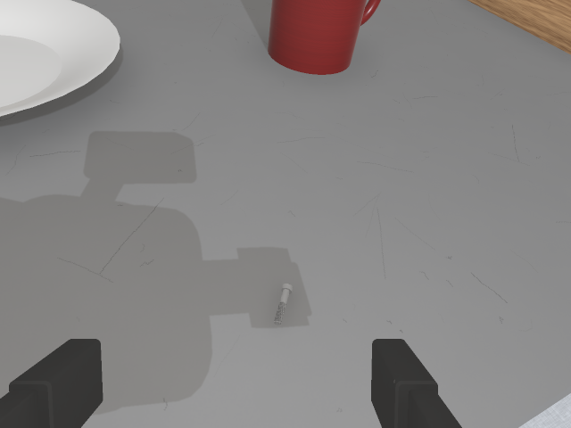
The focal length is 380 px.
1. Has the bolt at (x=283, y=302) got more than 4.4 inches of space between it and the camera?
yes
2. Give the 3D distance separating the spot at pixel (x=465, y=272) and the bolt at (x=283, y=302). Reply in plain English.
Around 3.7 inches.
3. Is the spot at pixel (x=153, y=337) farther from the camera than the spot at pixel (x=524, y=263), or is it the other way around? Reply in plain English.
The spot at pixel (x=524, y=263), it's more distant.
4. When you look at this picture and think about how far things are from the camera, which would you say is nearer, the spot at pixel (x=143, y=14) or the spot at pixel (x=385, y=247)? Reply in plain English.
Looks like the spot at pixel (x=385, y=247).
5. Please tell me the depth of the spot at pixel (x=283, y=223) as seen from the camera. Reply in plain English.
The spot at pixel (x=283, y=223) sits about 7.6 inches away.
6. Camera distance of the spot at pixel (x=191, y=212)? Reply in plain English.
Looks like 7.5 inches.
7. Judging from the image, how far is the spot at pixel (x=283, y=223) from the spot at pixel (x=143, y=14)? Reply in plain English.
approx 10.8 inches
